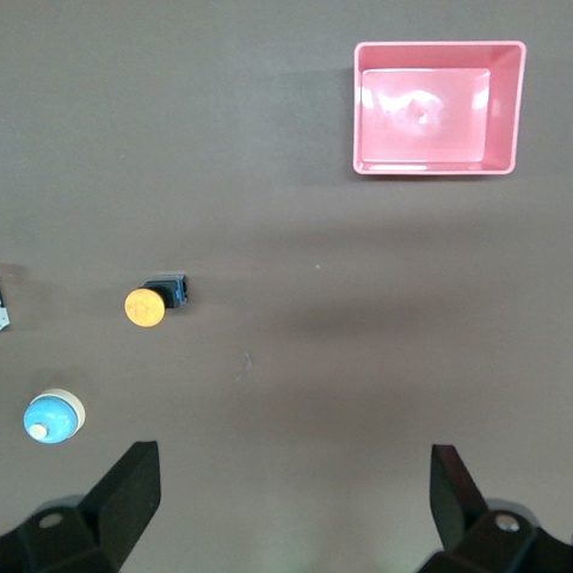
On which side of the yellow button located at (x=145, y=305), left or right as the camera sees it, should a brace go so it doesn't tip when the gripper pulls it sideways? right
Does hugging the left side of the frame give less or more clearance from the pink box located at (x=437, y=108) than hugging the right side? more
